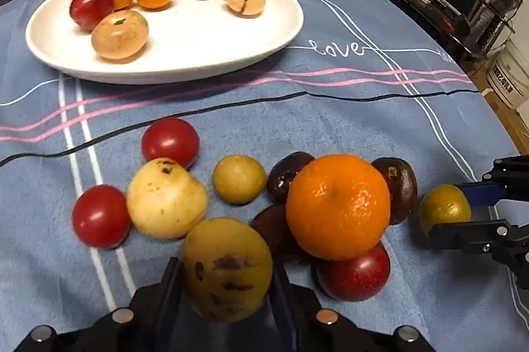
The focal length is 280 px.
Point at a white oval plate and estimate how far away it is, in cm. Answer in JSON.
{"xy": [204, 36], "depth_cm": 21.3}
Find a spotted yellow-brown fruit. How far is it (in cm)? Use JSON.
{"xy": [227, 269], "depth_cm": 9.9}
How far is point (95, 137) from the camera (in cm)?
16.0
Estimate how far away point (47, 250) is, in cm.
12.7
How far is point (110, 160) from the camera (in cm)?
15.6
